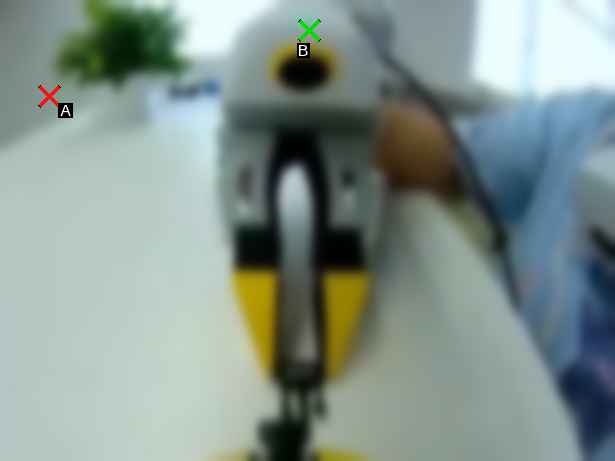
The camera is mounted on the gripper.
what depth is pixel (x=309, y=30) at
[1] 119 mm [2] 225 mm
[1] 119 mm
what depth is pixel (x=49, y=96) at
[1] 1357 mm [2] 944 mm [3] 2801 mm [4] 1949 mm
[2] 944 mm
